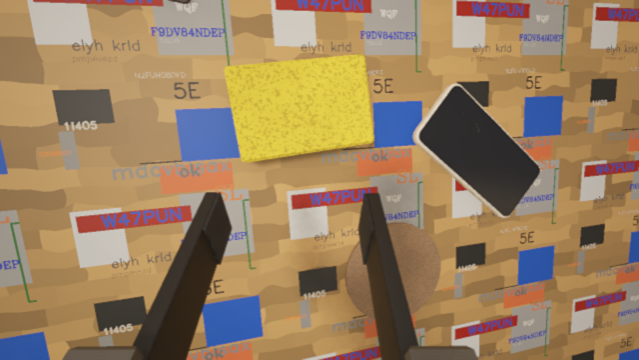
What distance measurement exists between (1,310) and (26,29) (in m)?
0.208

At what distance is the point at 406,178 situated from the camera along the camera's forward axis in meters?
0.251

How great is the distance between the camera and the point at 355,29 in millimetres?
225

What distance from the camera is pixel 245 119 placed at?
190 millimetres

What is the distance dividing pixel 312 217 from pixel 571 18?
13.16 inches

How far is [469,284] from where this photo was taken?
28.1 centimetres

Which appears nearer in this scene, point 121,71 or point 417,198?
point 121,71

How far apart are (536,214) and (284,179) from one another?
281 millimetres

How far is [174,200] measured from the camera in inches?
8.36

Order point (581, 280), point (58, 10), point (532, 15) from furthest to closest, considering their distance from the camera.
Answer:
point (581, 280)
point (532, 15)
point (58, 10)

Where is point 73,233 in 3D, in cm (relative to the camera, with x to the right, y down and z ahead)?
(-19.0, 4.1, 20.1)

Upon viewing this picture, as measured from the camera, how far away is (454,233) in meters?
0.270

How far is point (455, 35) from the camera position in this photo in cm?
24.4

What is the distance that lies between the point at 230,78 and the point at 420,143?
0.565 ft

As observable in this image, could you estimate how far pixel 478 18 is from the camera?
0.247 metres

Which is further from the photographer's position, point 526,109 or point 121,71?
point 526,109

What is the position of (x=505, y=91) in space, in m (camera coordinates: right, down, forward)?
(0.188, -0.089, 0.262)
